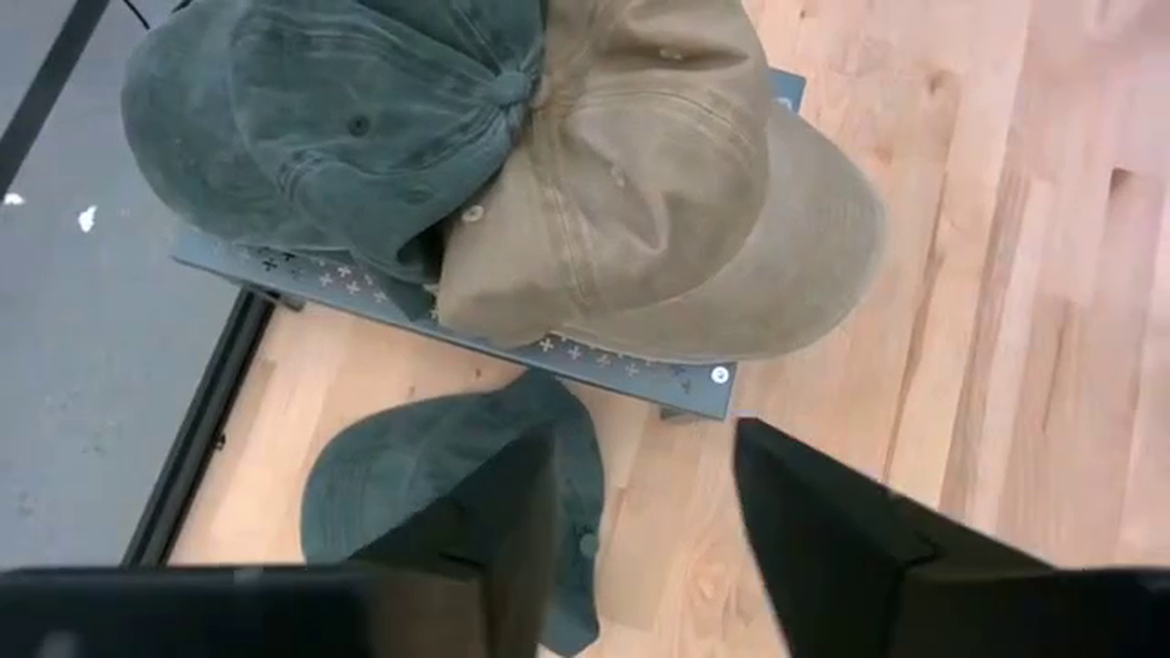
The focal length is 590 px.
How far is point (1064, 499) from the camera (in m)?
0.455
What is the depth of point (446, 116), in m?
0.237
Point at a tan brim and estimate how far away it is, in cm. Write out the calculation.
Pixel: (781, 293)
Opposite edges: (668, 359), (854, 165)
Size in the image = √((854 − 668)² + (359 − 165)²) = 269 px
Actual size ≈ 13.3 cm
Depth = focal length × actual size ÷ size in the image = 590 × 13.3 ÷ 269 = 29.2 cm
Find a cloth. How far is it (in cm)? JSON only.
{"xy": [668, 238], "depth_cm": 21.3}
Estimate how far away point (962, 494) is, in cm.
45.3
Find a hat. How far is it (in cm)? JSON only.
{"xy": [322, 112], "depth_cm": 23.5}
